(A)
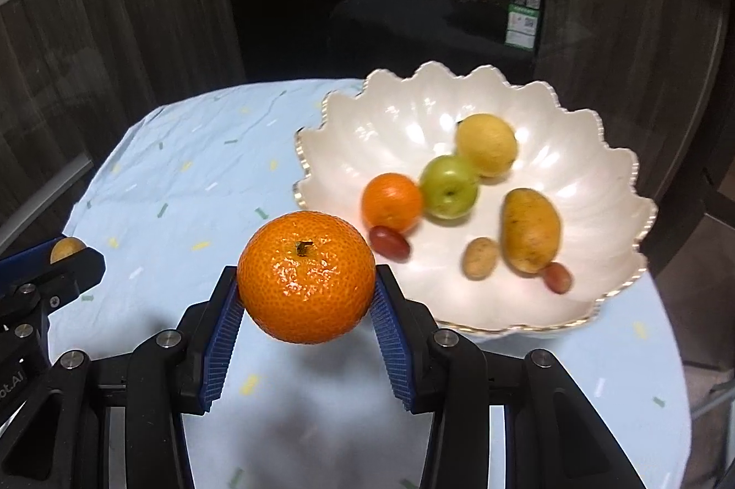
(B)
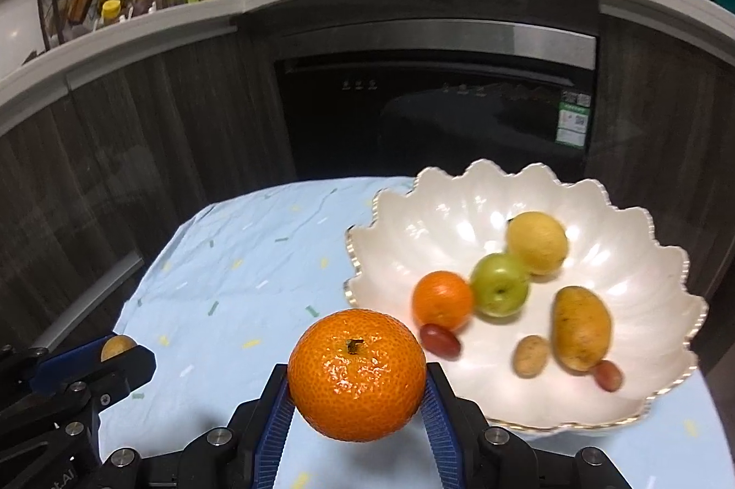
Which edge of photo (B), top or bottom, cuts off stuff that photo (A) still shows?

bottom

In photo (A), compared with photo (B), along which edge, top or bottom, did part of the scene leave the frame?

top

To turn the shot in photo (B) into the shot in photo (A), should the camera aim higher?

no

